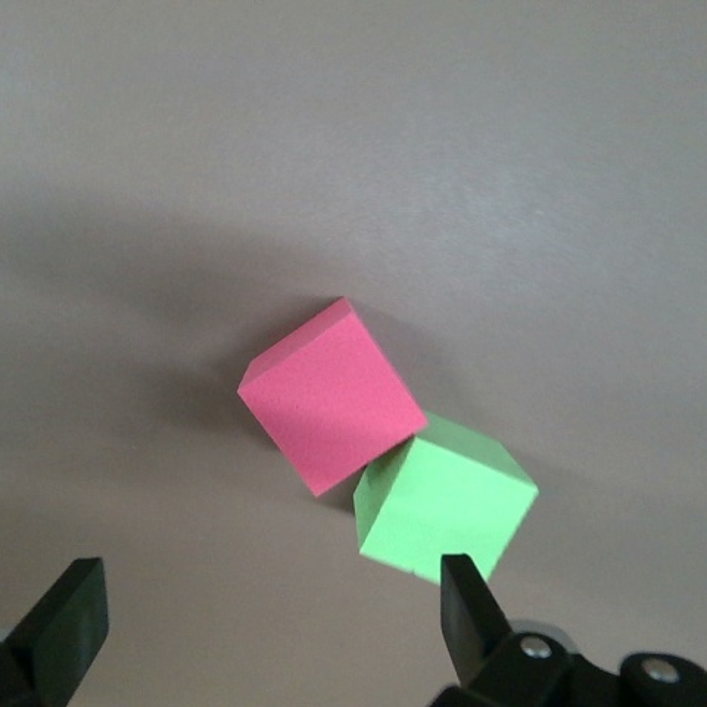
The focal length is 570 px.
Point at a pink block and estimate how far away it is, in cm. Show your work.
Location: (324, 391)
Edge pixels: (273, 436), (386, 360)
Apparent size = sqrt((386 - 273)**2 + (436 - 360)**2) = 136 px
Physical size ~ 5.6 cm
Distance from the camera = focal length * physical size / apparent size = 570 * 5.6 / 136 = 23.5 cm
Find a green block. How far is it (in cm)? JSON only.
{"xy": [445, 494], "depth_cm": 23.8}
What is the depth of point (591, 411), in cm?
29.5
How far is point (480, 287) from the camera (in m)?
0.283
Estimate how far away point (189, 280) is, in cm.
28.6
